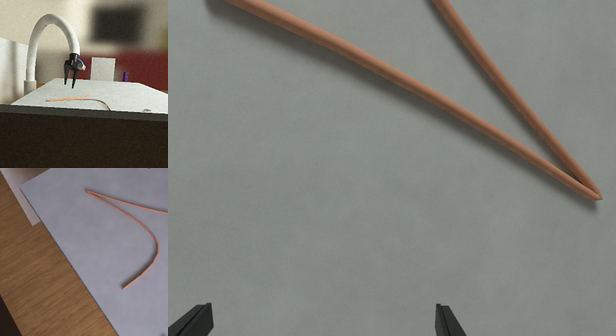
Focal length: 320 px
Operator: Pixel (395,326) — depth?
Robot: The camera is 16.6 cm from pixel (395,326).
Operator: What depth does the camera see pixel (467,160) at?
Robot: Looks like 17.8 cm.
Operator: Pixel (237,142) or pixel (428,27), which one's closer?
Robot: Should be pixel (237,142).
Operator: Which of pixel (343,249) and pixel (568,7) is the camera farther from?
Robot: Probably pixel (568,7).
